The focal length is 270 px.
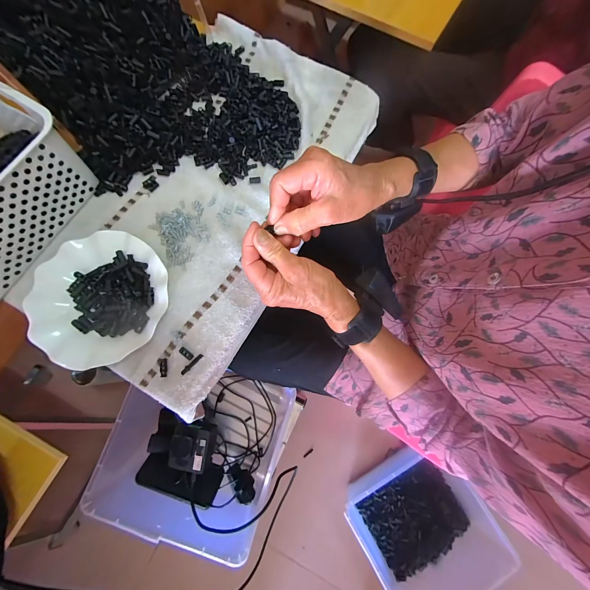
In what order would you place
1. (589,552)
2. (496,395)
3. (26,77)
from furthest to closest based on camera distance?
(26,77), (496,395), (589,552)

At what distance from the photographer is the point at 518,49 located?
57.3cm

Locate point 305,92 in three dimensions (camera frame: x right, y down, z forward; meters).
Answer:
(0.018, -0.349, 0.459)

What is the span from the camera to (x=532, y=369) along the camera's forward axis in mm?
199

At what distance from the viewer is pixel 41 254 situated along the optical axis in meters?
0.394

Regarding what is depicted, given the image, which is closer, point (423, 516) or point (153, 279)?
point (153, 279)

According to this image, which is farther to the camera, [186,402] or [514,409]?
[186,402]

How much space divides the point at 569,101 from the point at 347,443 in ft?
2.818

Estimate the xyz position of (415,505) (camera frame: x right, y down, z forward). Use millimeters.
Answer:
(331, 579, 731)

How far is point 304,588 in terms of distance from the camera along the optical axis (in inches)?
41.25

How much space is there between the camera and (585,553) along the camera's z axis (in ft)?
0.528

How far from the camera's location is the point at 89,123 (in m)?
0.390

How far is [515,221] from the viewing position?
0.806 feet

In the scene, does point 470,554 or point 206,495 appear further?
point 470,554

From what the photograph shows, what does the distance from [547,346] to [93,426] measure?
88.1 centimetres

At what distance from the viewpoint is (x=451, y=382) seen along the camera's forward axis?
0.887 ft

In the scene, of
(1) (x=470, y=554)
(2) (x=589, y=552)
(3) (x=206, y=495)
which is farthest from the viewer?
(1) (x=470, y=554)

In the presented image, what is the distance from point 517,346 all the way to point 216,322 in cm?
33.5

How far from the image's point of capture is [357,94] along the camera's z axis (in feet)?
1.557

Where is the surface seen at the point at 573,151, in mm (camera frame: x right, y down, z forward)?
(224, -115, 214)

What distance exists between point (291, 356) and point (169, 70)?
0.525 metres

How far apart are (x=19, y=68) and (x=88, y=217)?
0.193 metres

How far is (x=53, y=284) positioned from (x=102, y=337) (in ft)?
0.351
